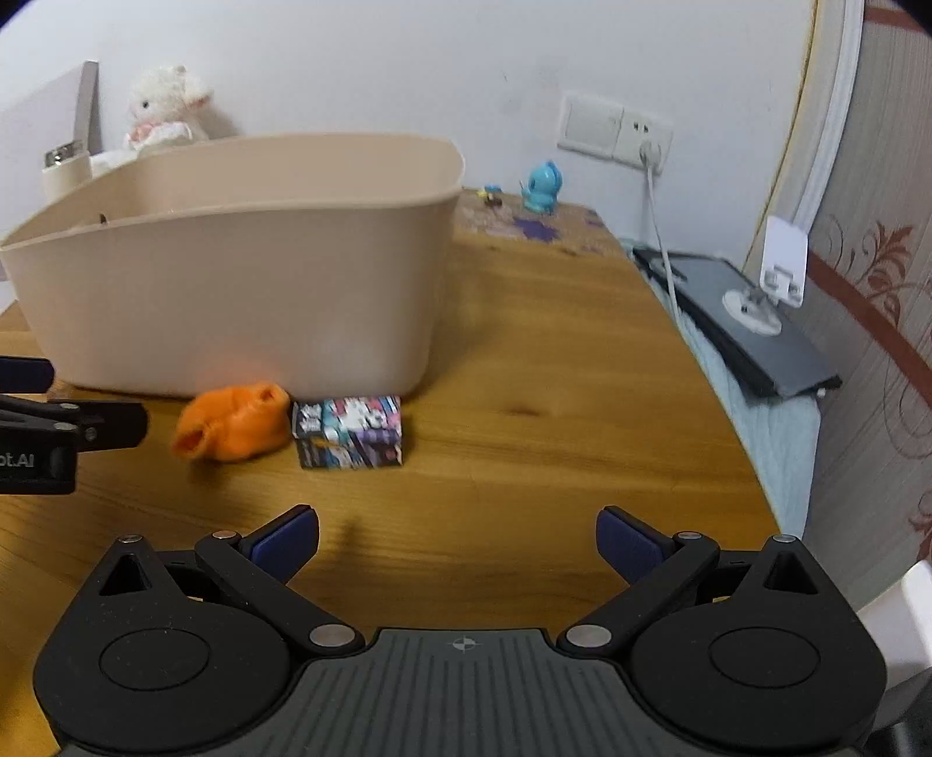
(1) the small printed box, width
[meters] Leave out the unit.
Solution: 0.034
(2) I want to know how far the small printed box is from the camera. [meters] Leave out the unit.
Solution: 0.193
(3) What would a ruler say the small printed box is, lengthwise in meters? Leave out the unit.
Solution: 0.051
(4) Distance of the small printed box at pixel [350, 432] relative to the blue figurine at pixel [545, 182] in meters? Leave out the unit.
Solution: 0.465
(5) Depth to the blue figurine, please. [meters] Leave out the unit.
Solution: 0.507
